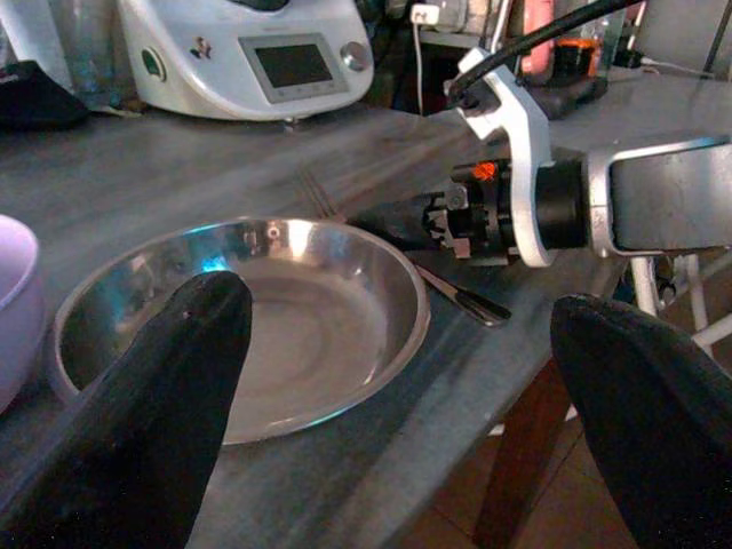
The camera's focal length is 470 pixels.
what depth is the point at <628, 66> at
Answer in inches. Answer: The depth is 36.4 inches.
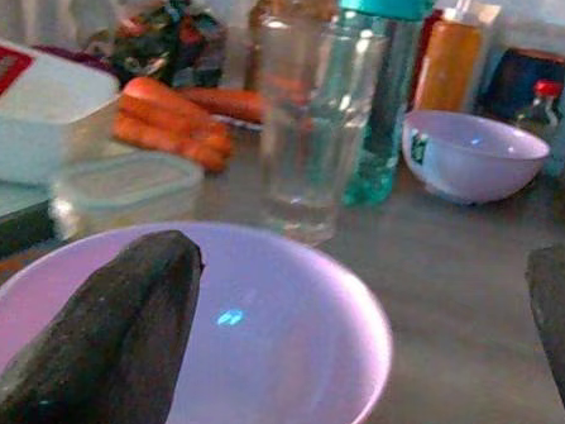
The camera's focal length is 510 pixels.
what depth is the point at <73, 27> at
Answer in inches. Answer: The depth is 32.3 inches.
